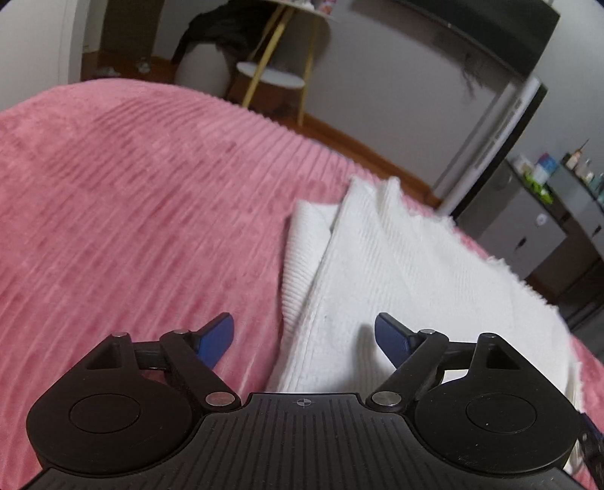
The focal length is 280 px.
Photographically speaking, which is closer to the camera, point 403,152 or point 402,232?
point 402,232

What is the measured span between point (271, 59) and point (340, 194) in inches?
58.08

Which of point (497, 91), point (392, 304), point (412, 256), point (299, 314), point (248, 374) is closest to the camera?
point (248, 374)

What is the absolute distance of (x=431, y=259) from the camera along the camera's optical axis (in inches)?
9.96

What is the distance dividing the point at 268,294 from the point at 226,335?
6.0 centimetres

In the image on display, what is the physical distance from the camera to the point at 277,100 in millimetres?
1419

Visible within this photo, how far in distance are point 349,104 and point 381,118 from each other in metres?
0.196

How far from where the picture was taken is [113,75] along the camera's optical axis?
1.415 metres

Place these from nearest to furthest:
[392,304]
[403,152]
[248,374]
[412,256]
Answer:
1. [248,374]
2. [392,304]
3. [412,256]
4. [403,152]

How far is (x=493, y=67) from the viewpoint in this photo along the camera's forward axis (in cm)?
97.6

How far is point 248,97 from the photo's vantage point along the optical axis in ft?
3.820

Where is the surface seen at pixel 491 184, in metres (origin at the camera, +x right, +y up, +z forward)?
(0.969, 0.341, 1.190)

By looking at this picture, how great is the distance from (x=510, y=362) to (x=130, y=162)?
28.5 cm

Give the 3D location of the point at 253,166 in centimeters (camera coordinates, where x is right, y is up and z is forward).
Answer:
(-4.7, 8.1, 26.3)

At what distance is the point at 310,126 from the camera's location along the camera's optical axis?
5.113ft

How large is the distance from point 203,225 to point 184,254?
3.1cm

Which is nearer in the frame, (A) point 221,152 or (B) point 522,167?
(A) point 221,152

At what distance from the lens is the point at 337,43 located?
124.4 cm

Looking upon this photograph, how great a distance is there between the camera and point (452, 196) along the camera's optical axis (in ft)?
4.158

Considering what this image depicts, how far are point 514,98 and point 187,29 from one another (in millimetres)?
1713

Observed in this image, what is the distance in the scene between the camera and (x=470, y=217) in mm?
1278

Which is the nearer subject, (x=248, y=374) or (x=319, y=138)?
(x=248, y=374)

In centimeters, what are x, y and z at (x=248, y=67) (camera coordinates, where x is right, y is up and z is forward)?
(-27.0, 92.2, 119.0)
